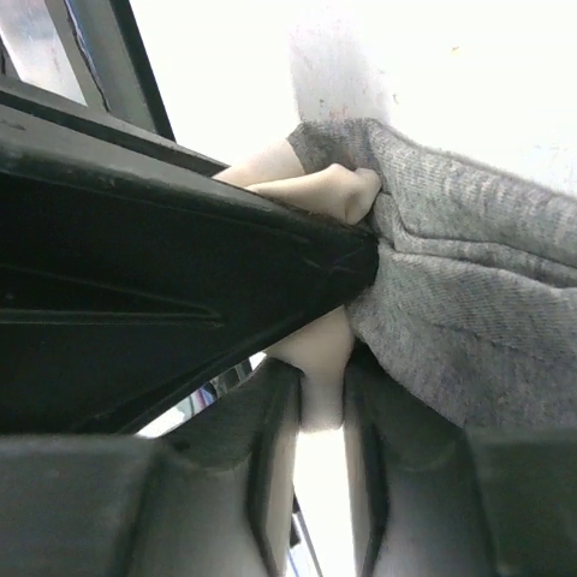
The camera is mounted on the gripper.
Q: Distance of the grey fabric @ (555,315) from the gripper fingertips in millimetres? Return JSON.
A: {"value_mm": 85}
